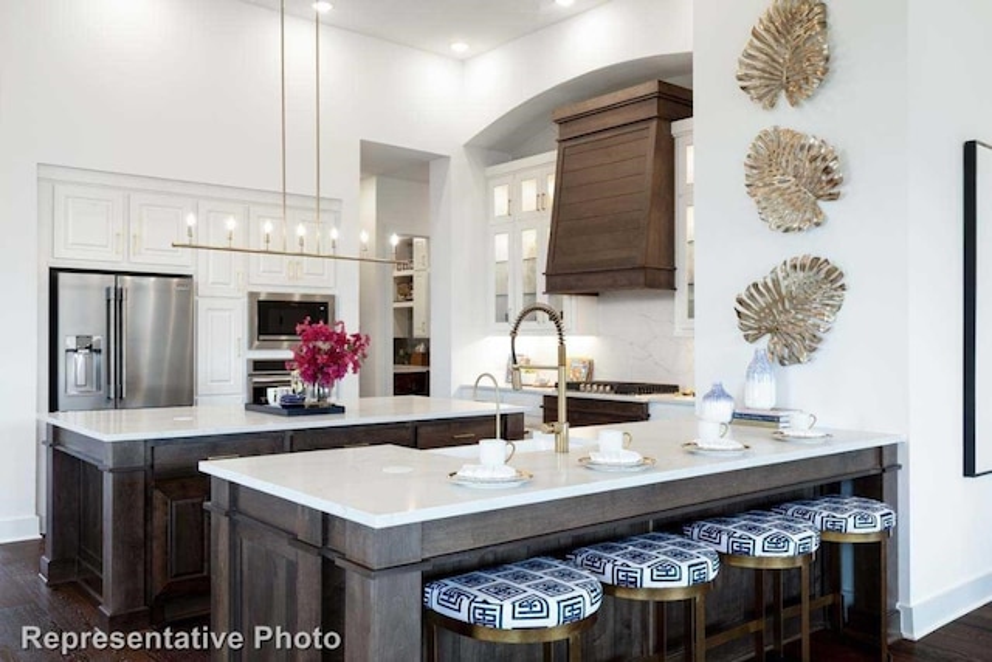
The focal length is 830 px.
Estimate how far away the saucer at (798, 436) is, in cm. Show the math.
Edges: (772, 435), (831, 435)
Physical size ≈ 23.4 cm
Apparent size = 831 − 772 = 59 px
Depth = focal length × physical size ÷ apparent size = 830 × 23.4 ÷ 59 = 329.2 cm
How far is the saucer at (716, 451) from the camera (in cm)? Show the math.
Edges: (682, 447), (748, 451)
Physical size ≈ 23.0 cm
Apparent size = √((748 − 682)² + (451 − 447)²) = 66 px
Depth = focal length × physical size ÷ apparent size = 830 × 23.0 ÷ 66 = 289.2 cm
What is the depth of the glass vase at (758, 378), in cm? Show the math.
Edges: (760, 347), (760, 409)
Physical size ≈ 27.7 cm
Apparent size = 409 − 347 = 62 px
Depth = focal length × physical size ÷ apparent size = 830 × 27.7 ÷ 62 = 370.8 cm
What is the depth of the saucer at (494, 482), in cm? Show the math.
Edges: (449, 479), (531, 479)
Physical size ≈ 21.8 cm
Apparent size = 531 − 449 = 82 px
Depth = focal length × physical size ÷ apparent size = 830 × 21.8 ÷ 82 = 220.7 cm
